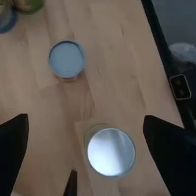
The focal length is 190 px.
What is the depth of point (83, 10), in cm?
38.2
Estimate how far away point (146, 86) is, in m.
0.36
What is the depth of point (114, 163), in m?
0.26
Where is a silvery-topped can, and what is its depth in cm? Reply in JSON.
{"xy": [110, 152], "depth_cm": 25.7}
